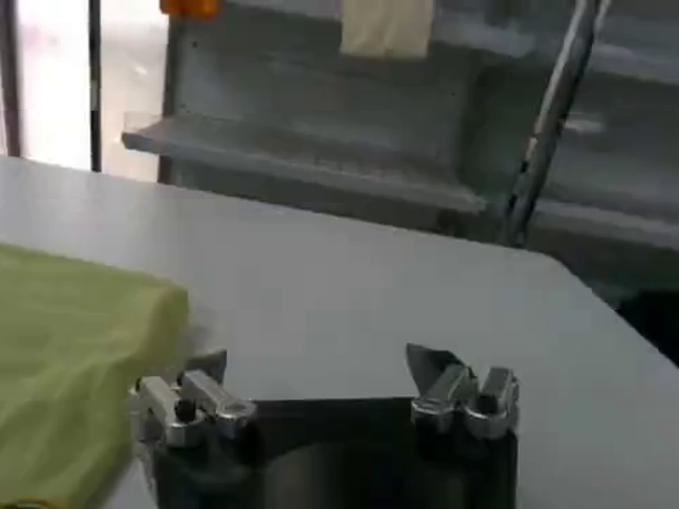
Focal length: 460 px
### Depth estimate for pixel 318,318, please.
0.358 m

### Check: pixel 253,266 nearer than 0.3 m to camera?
no

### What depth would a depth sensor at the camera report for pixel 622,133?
1.431 m

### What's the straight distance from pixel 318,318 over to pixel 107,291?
0.156 m

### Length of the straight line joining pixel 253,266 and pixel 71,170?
0.325 m

